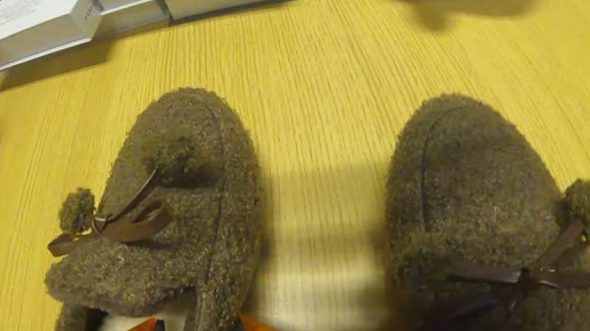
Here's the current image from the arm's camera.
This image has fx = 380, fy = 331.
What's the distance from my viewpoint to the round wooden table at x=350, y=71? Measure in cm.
Around 24.6 centimetres.
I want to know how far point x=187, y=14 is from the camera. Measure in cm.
Somewhere near 29.4 centimetres.
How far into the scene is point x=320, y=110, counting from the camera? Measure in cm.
It's 23.3 centimetres away.
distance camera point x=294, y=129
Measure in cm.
Roughly 22.8 centimetres.
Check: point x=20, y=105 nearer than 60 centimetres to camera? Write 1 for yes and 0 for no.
1
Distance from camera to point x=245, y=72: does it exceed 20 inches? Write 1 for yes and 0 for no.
0
